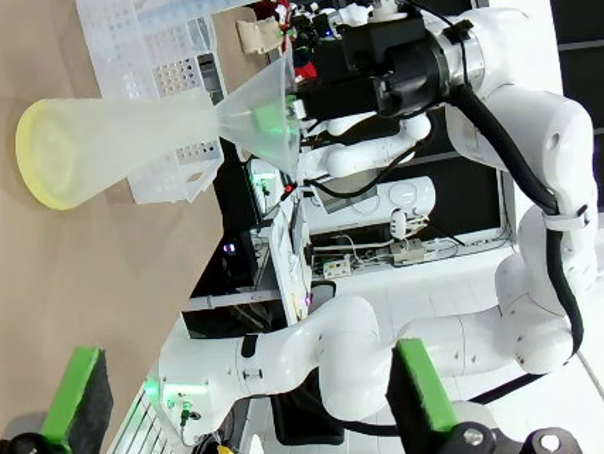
(1) What depth does the camera see the spot at (569, 13) at? Round it.
Solution: 12 ft
(2) Depth of the spot at (3, 281) from the viewer? Round it.
Solution: 1 ft
(3) Which lies at the greater depth: the spot at (306, 437) or the spot at (479, 301)?
Solution: The spot at (479, 301)
